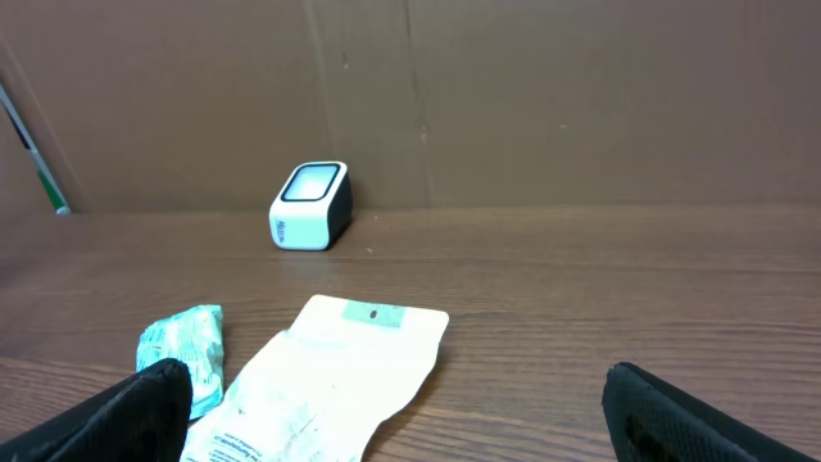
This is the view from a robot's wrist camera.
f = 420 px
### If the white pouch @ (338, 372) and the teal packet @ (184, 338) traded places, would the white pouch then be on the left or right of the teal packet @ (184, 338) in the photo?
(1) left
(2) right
1

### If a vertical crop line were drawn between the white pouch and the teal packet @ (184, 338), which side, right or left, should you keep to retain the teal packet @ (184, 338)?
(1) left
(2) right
1

